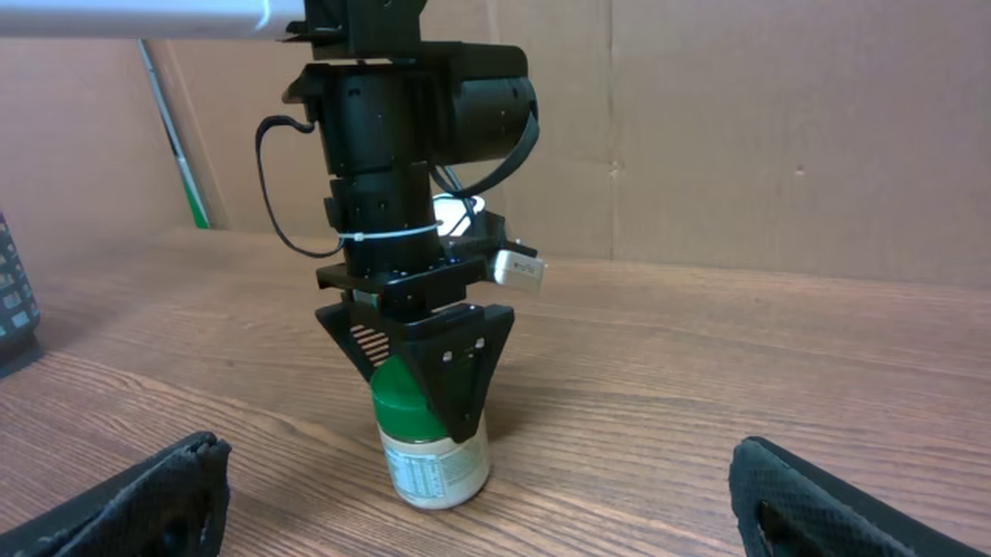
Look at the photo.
Relative to my fingertips, how far to the side is the green-lidded jar near (438,469)?
Answer:
1.3in left
What's the approach-axis offset to the green-lidded jar near (438,469) from the fingertips?
Answer:
6.0in
Operator here: in the gripper camera, should I jog up or down to aim at the green-lidded jar near (438,469)?
Answer:
Down
